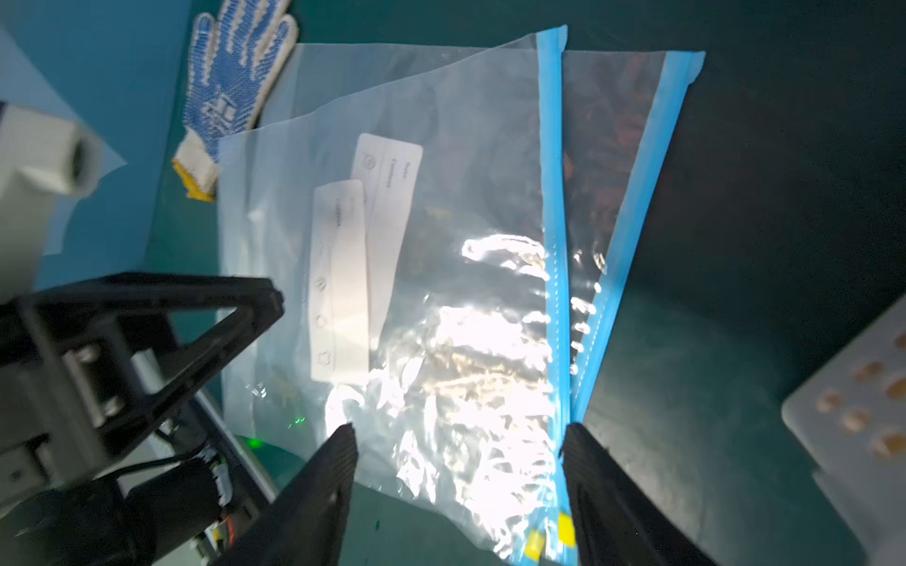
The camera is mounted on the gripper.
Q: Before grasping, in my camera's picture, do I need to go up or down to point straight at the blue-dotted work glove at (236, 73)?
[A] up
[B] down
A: [A] up
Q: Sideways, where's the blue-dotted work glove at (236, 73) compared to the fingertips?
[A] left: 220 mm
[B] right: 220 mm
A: [A] left: 220 mm
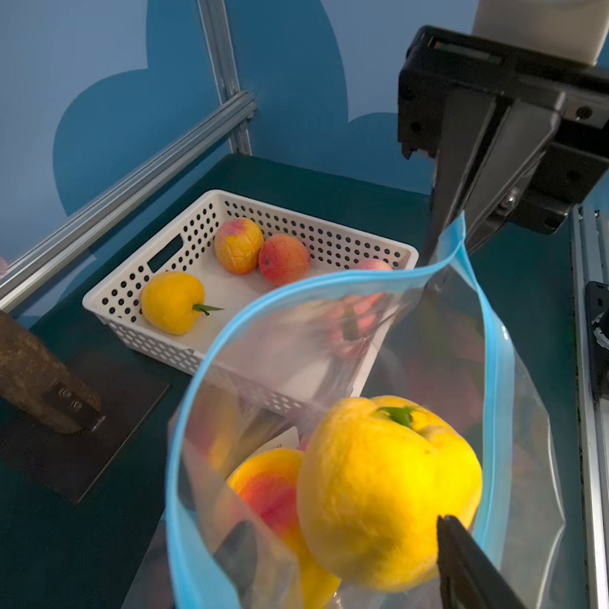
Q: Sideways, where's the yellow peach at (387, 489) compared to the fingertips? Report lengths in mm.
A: Right: 12 mm.
